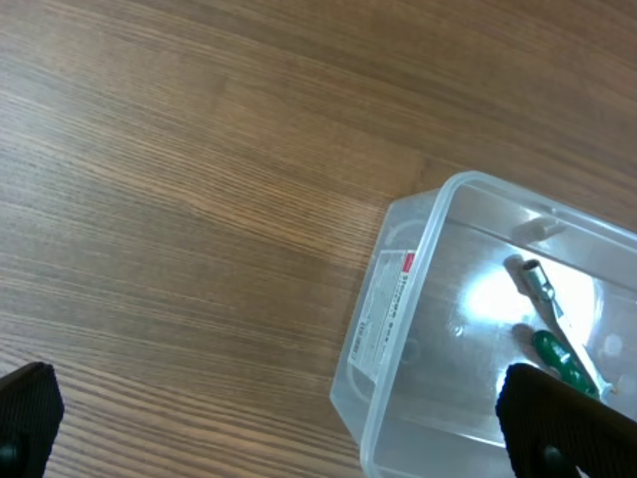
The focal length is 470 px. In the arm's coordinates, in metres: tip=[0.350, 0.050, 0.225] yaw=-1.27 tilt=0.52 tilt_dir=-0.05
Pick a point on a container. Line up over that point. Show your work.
Container: pixel (446, 320)
Spot straight below the gripper: (216, 279)
Error right in the picture ≈ 0.181 m
Error up in the picture ≈ -0.034 m
Picture right, in the arm's axes = (cos(yaw), sin(yaw)) = (cos(-1.27), sin(-1.27)) = (0.296, -0.955)
Picture up, in the arm's axes = (-sin(yaw), cos(yaw)) = (0.955, 0.296)
Move = error right · picture right + error up · picture up = 0.181 · (0.296, -0.955) + (-0.034) · (0.955, 0.296) = (0.021, -0.183) m
Goal = tip + move = (0.350, 0.050) + (0.021, -0.183) = (0.371, -0.133) m
Distance to move = √(0.021² + (-0.183)²) = 0.184 m
Lined up before moving (within 0.02 m)? 0.184 ≥ 0.02, so no
